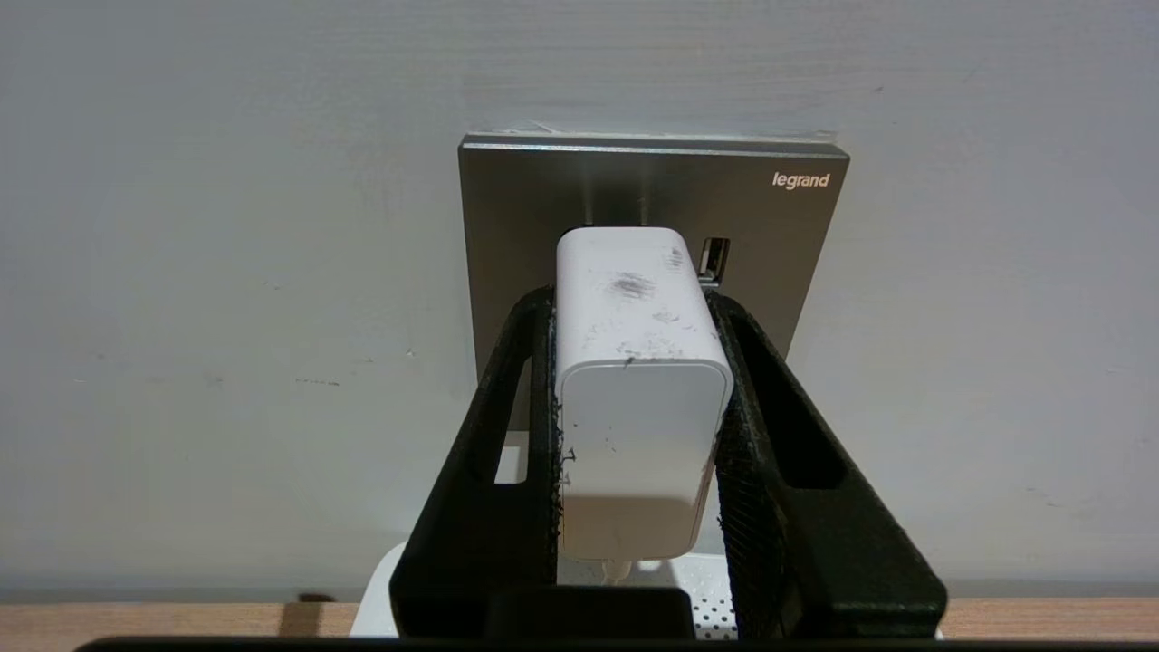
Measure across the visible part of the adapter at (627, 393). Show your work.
True size ≈ 2.9 cm
Edges: (556, 393), (731, 393)
Apparent size = 731 − 556 = 175 px
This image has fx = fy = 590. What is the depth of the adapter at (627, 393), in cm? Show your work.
Distance = focal length × true size / apparent size = 590 × 2.9 / 175 = 9.8 cm
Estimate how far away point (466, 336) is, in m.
0.160
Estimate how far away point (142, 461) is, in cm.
18.9
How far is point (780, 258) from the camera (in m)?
0.140
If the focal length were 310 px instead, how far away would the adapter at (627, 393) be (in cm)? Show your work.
Distance = focal length × true size / apparent size = 310 × 2.9 / 175 = 5.1 cm
